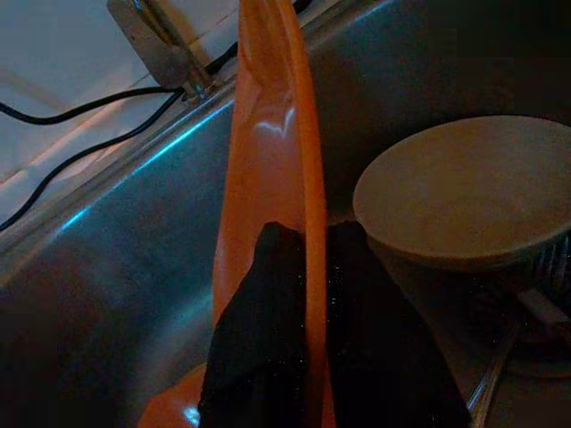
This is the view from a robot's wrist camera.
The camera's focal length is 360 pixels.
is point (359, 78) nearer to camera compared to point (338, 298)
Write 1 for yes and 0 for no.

0

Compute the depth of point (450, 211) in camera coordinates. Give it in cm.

It's roughly 31.4 centimeters from the lens.

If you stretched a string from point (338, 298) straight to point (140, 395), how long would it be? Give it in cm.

They're about 32.1 centimeters apart.

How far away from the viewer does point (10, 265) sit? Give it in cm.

Estimated at 29.3 centimeters.

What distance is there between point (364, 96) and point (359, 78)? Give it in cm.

Straight line: 1.9 centimeters.

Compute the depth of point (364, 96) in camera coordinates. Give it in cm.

It's about 32.2 centimeters away.

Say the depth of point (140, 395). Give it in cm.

That's 31.1 centimeters.

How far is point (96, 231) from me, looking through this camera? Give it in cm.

Around 31.4 centimeters.

